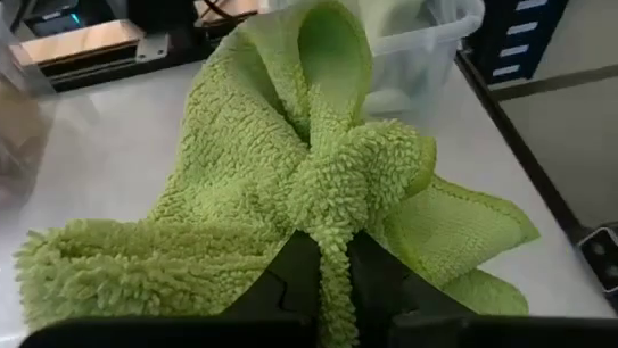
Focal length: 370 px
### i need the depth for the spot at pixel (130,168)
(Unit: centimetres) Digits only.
46.6

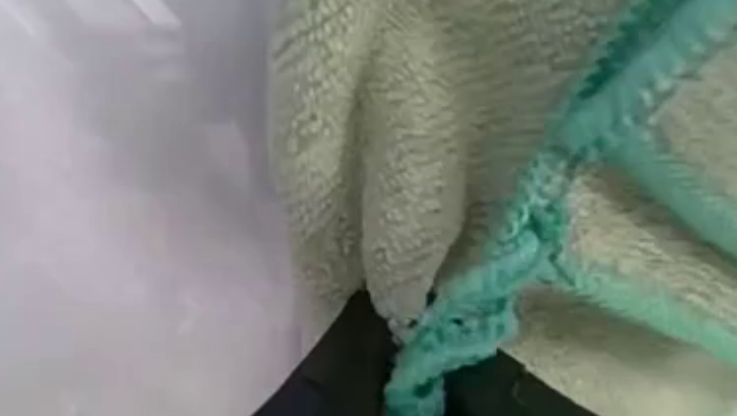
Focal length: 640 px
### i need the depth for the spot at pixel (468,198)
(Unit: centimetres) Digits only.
11.1

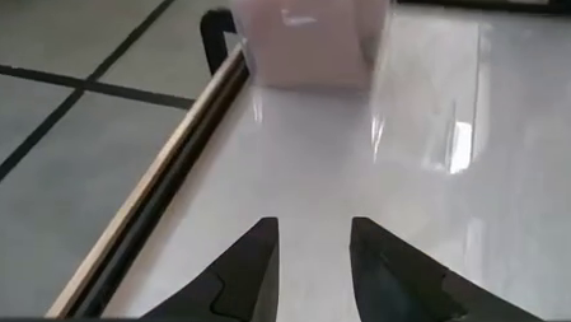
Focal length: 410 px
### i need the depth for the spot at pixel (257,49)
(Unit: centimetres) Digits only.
44.8

